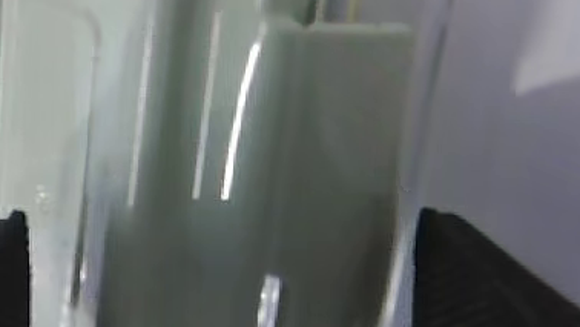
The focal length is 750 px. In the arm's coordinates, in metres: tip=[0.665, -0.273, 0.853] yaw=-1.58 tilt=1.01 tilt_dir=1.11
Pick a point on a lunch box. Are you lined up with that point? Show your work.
Lunch box: at (192, 148)
Spot straight below the gripper: (217, 261)
Offset right in the image ≈ 0.013 m, ignoring height (the point only appears left of the landing spot because of the viewpoint)
Offset up in the image ≈ 0.020 m
Image right, in the arm's axes = (cos(yaw), sin(yaw)) = (cos(-1.58), sin(-1.58)) = (-0.009, -1.000)
Image up, in the arm's axes = (-sin(yaw), cos(yaw)) = (1.000, -0.009)
Move = offset right · image right + offset up · image up = 0.013 · (-0.009, -1.000) + 0.020 · (1.000, -0.009) = (0.020, -0.013) m
Goal = tip + move = (0.665, -0.273) + (0.020, -0.013) = (0.685, -0.286) m
Length of the move = √(0.020² + (-0.013)²) = 0.024 m
Lined up (within 0.02 m)? 0.024 ≥ 0.02, so no
